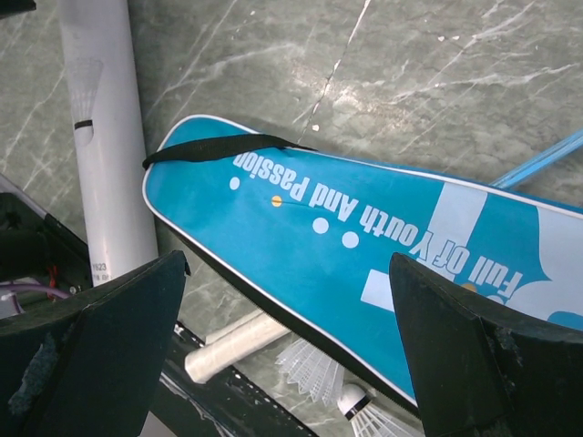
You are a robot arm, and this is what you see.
[request] How much does the wrist need to advance for the fingertips to be even with the long white tube at column 100, row 68, in cm?
[reply] 24.1cm.
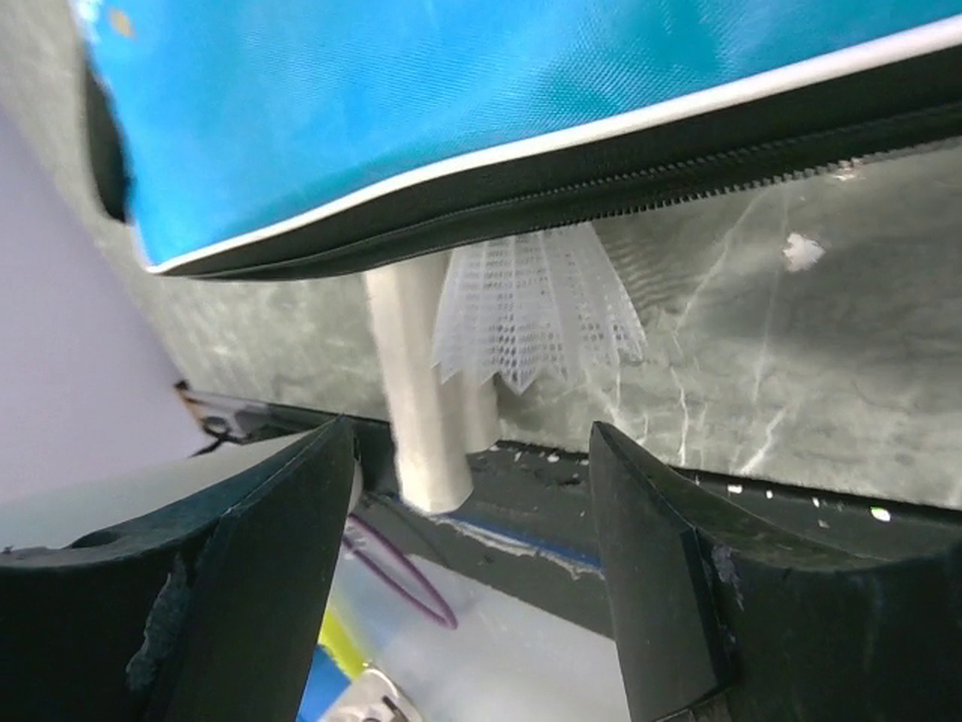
[request] How much does the wrist need to advance for the fingertips to be even with the shuttlecock, in cm?
[reply] 3.0cm.
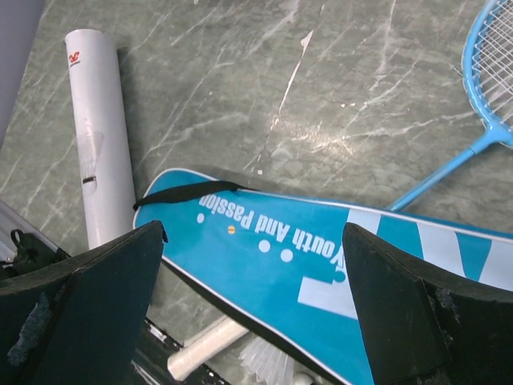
[request] How much does the wrist need to advance for the fingertips to be even with the long white tube at column 93, row 66, in cm?
[reply] 31.5cm.
